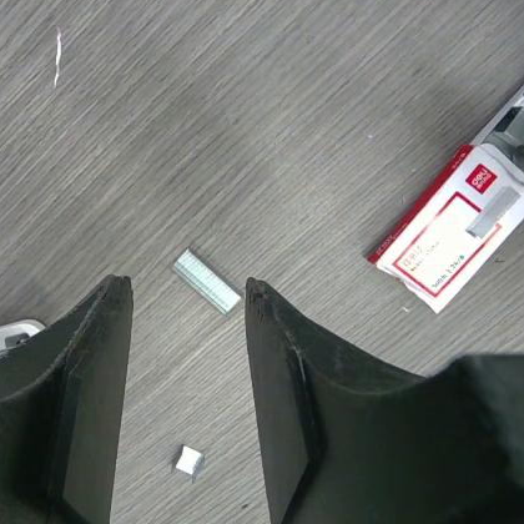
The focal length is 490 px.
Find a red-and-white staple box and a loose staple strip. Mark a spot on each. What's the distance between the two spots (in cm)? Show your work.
Red-and-white staple box: pixel (452, 231), depth ≈ 21.6 cm
Loose staple strip: pixel (207, 281), depth ≈ 23.8 cm
Offset in the image plane ≈ 11.1 cm
Depth offset = 23.8 - 21.6 = 2.2 cm
Straight-line distance = √(offset in the image plane² + depth offset²) = √(11.1² + 2.2²) = 11.3 cm
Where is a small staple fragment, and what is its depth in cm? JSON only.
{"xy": [186, 460], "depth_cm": 25.8}
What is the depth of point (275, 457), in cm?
9.6
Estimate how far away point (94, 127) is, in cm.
22.8
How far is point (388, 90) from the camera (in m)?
0.218
